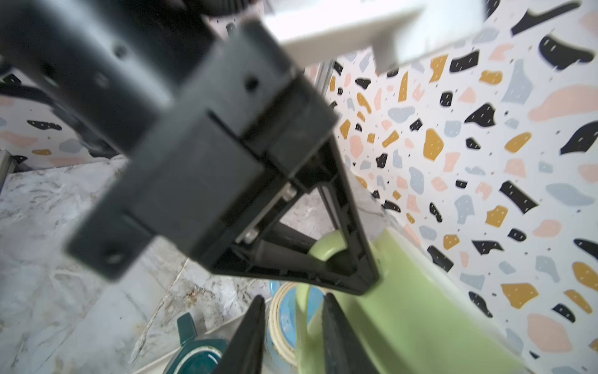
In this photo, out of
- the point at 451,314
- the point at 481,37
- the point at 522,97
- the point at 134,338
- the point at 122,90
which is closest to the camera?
the point at 122,90

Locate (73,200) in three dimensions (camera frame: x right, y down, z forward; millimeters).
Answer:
(-397, 26, 376)

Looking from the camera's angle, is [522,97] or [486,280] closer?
[522,97]

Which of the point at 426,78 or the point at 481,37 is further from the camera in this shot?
the point at 426,78

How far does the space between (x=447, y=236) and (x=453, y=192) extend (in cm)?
9.5

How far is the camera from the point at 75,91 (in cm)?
6.0

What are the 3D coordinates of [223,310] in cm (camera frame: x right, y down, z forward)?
(-10.7, 17.8, 31.8)

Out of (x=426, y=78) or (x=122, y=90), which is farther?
(x=426, y=78)

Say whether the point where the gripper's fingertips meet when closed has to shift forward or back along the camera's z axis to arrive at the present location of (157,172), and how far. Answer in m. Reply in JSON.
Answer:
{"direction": "back", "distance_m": 0.051}

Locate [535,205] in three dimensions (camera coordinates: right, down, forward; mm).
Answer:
(393, 31, 341)

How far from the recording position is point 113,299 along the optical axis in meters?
0.296

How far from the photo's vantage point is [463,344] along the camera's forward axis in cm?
8.8

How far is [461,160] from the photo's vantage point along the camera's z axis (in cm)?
41.3

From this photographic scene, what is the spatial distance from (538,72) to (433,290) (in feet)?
1.387

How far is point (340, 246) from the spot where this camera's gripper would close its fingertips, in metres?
0.033

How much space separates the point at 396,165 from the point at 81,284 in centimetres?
63.3

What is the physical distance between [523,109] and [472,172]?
11.7cm

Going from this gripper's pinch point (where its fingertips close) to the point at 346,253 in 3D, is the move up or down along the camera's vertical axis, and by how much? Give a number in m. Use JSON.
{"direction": "up", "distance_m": 0.019}

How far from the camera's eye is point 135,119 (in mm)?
62

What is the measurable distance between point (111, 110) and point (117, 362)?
0.339 metres

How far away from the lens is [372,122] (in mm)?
561

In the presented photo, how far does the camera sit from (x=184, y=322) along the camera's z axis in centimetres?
24.4

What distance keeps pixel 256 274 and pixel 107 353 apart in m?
0.324

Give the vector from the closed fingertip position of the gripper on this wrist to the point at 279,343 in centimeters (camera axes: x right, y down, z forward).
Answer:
(-1.4, 9.8, 11.5)

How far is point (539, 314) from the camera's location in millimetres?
362

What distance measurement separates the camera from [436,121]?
1.431 ft

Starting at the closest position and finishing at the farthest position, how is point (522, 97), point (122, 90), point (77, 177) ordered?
point (122, 90) < point (522, 97) < point (77, 177)
